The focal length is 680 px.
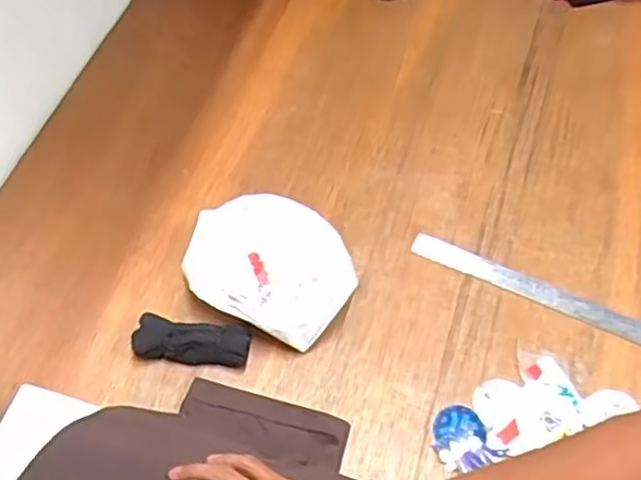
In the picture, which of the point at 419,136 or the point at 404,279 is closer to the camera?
the point at 404,279

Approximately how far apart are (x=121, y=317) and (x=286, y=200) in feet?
0.771

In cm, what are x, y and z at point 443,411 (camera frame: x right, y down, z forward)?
(13.0, 18.2, 72.3)

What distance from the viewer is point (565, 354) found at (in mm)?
766

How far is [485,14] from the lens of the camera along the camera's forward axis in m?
1.093

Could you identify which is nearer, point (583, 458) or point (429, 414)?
point (583, 458)

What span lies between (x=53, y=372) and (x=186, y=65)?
0.493 m

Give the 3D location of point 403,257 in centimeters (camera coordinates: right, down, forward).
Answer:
(10.0, 2.1, 82.6)

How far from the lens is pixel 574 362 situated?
759 millimetres

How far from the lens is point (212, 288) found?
0.764 metres

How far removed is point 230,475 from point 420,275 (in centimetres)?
35.7

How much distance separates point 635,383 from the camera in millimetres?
747

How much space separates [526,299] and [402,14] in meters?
0.530

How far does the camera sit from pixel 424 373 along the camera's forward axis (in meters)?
0.747

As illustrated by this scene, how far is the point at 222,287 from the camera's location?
0.767 metres

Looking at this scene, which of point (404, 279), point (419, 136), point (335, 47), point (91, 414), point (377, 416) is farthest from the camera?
point (335, 47)

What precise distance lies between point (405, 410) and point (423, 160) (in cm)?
34.8

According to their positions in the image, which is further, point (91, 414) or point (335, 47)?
point (335, 47)

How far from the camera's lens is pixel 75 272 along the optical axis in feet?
2.665

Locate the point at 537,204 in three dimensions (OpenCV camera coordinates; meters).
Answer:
(0.276, -0.046, 0.876)

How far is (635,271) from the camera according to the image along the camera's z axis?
832mm

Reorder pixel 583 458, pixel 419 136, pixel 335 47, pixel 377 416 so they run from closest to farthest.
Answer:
pixel 583 458, pixel 377 416, pixel 419 136, pixel 335 47

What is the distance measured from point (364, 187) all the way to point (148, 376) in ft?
1.158
